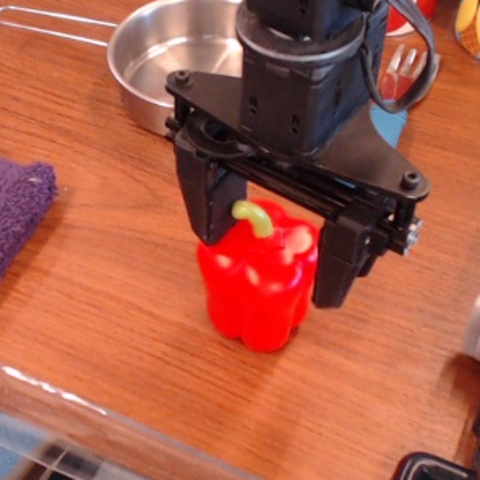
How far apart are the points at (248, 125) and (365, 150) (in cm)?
3.9
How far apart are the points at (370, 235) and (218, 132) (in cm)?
6.9
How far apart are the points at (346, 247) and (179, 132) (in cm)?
7.4
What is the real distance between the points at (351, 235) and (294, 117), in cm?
4.4
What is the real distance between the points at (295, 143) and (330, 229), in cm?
3.2
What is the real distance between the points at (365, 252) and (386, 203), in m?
0.02
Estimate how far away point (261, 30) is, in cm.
29.8
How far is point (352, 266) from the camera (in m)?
0.33
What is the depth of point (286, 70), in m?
0.30
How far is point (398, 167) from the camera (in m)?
0.32
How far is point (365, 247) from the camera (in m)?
0.33
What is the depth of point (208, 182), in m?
0.36
